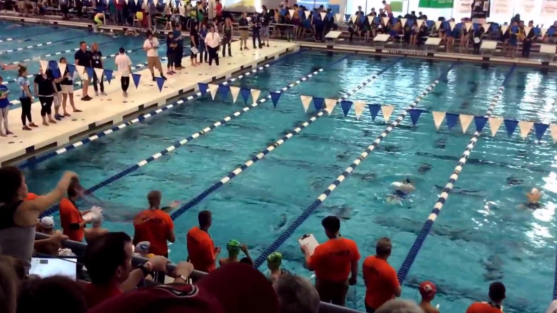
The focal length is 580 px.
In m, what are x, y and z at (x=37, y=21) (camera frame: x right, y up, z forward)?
(-8.84, 4.93, 21.13)

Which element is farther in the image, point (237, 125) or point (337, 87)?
point (337, 87)

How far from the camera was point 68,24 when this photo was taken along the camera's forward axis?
20.8 meters

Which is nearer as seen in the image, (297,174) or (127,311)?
(127,311)

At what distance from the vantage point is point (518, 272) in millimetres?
5917

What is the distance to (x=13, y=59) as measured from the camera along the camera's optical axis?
15.3 meters

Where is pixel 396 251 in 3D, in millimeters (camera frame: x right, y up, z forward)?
(1280, -1029, 6281)

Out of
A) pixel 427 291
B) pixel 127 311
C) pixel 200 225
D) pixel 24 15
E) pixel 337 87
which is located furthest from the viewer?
pixel 24 15

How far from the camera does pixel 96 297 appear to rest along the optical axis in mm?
1957

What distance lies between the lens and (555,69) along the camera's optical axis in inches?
613

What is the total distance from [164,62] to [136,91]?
381 centimetres

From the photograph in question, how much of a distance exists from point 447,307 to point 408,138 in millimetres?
4908

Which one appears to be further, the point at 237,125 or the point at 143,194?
the point at 237,125

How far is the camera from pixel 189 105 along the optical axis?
11.7m

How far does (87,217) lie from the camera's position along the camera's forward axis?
487cm

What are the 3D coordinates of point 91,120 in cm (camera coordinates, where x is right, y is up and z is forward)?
(-317, 61, 977)

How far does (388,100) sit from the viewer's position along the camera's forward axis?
1220cm

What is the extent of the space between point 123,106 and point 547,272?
7651 mm

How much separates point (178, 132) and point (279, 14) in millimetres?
10117

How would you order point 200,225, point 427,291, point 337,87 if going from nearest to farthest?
point 427,291 < point 200,225 < point 337,87

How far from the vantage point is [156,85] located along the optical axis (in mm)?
12316

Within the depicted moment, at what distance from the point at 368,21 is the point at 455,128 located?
8.49m

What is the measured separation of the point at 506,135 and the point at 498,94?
3043mm
